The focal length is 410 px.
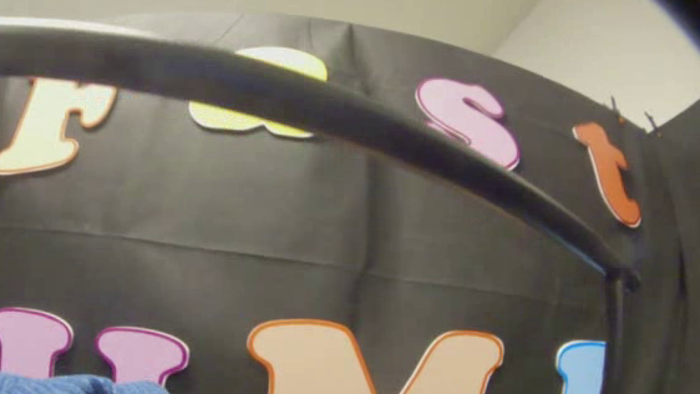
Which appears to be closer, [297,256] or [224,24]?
[297,256]

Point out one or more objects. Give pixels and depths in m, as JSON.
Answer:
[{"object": "rail", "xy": [184, 77], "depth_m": 0.080}]

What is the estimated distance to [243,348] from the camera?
42.3 cm

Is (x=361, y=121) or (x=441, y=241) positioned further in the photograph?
(x=441, y=241)

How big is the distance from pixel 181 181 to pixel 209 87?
1.657 feet

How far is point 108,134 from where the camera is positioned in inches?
22.52

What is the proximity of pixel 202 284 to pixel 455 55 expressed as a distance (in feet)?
2.715

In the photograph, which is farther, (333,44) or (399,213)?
(333,44)

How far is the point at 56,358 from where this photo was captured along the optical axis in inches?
13.98

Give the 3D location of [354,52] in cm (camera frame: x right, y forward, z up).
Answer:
(3.9, 81.1, 34.9)

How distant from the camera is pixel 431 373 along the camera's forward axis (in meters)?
0.464

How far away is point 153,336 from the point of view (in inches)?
15.67

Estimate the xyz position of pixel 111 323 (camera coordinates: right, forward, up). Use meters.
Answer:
(-0.291, 0.399, -0.173)

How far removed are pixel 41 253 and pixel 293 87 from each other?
541 mm

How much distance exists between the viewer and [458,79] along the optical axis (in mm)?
832

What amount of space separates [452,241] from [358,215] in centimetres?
15.0

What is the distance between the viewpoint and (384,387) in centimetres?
44.4

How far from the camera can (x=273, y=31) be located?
81.6 centimetres
